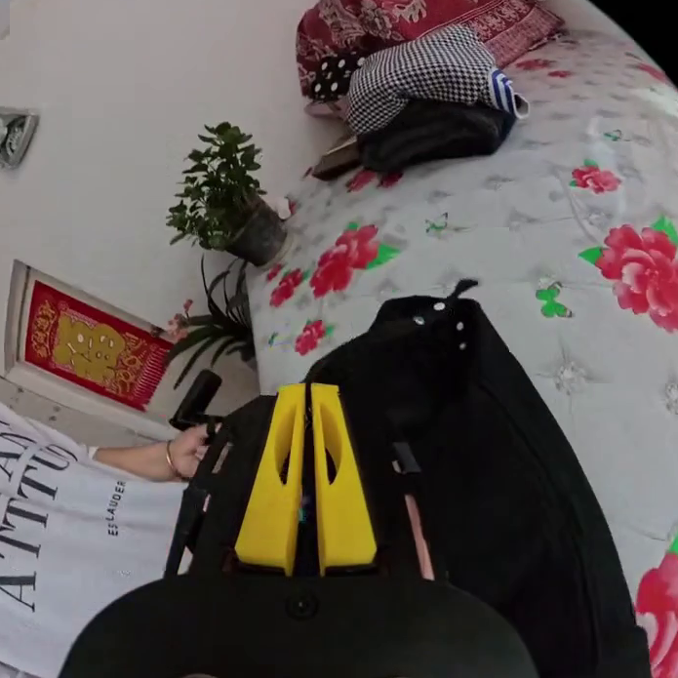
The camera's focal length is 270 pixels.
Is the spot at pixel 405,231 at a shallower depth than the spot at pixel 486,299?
Nope.

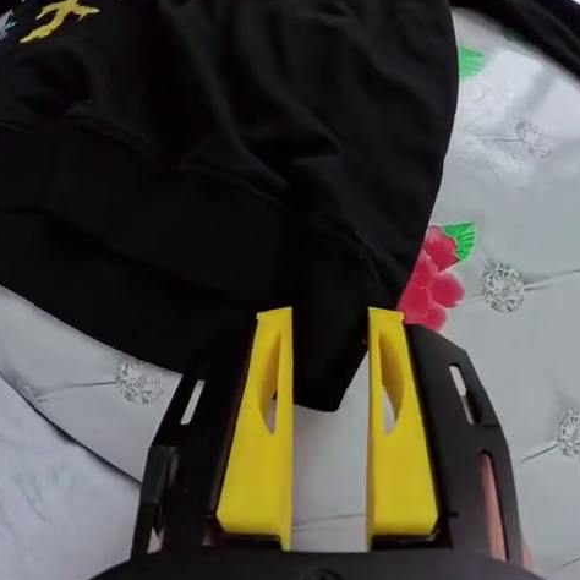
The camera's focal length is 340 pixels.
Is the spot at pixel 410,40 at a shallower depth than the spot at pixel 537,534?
Nope.

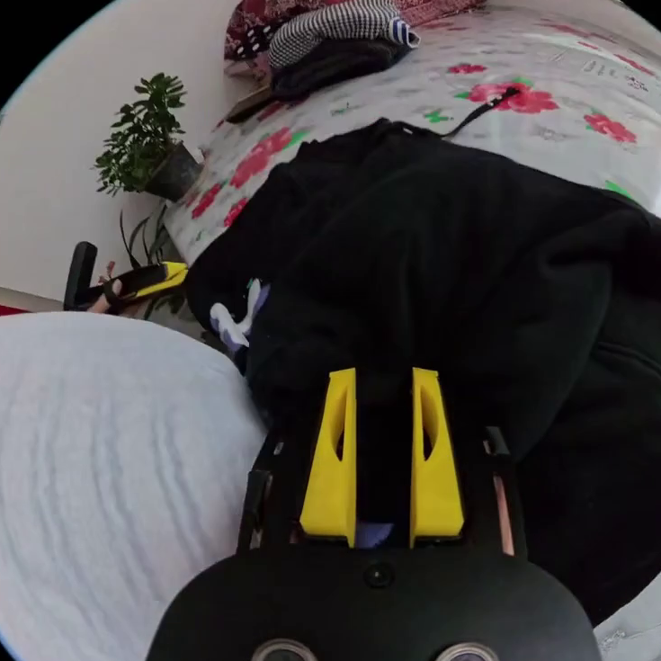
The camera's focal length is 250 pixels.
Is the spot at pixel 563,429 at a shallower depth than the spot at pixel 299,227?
Yep.

